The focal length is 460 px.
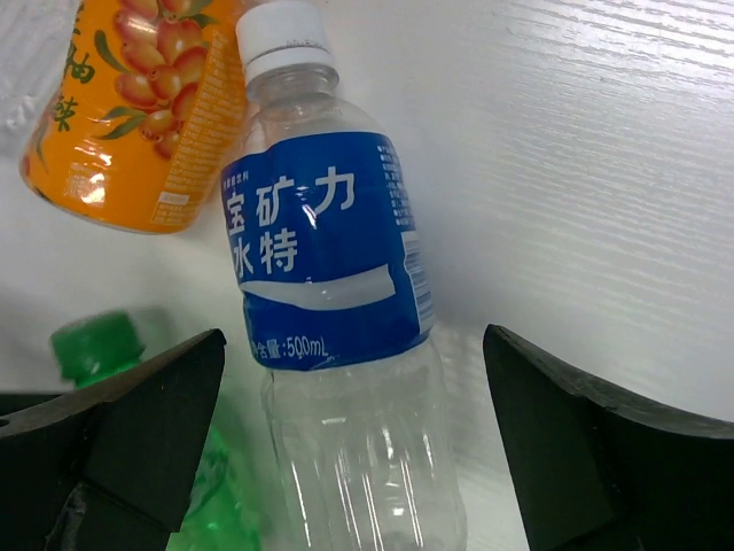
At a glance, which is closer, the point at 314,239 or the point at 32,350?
the point at 314,239

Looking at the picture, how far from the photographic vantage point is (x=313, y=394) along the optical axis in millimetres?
143

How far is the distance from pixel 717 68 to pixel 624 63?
26 mm

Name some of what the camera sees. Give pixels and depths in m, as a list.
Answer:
- blue-label bottle [321,264]: 0.129 m

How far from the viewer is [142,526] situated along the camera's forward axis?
96mm

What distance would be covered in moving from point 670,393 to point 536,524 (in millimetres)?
97

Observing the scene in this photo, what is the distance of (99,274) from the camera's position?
0.755 ft

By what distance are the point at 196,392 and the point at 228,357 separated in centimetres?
9.8

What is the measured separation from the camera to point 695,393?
0.165 metres

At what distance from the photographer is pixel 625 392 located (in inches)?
3.57

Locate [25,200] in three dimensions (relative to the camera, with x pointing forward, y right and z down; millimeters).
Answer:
(231, -177, -40)

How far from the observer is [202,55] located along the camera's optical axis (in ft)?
0.472

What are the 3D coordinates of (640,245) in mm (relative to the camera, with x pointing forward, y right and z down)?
(158, 95, -12)

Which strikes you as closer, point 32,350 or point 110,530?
point 110,530

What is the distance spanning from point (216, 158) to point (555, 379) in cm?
13.8

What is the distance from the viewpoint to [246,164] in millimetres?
135

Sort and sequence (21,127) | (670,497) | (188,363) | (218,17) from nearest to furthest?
(670,497), (188,363), (218,17), (21,127)

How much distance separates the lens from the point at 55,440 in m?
0.070
